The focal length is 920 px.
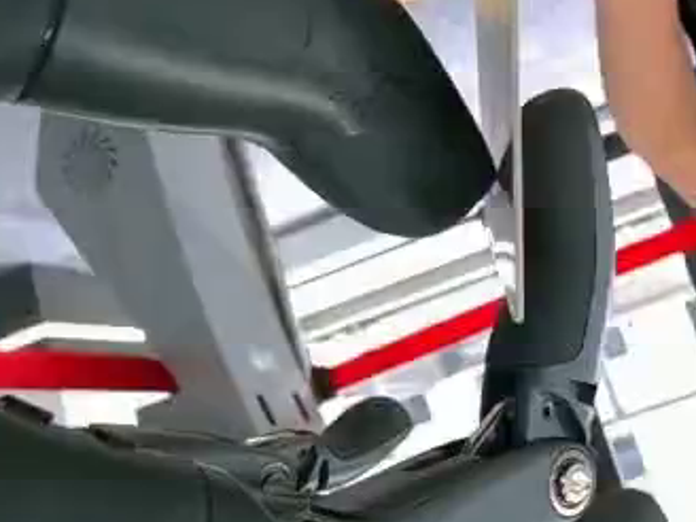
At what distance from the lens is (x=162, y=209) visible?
50.22 inches

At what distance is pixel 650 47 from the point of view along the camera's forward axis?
629 millimetres

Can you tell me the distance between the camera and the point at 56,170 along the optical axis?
1368mm

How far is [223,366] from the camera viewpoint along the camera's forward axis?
120.0 cm

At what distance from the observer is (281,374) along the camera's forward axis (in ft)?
4.332

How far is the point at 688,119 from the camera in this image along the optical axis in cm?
68.8

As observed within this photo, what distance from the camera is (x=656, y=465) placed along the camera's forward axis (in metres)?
3.039

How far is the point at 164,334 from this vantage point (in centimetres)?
124.5
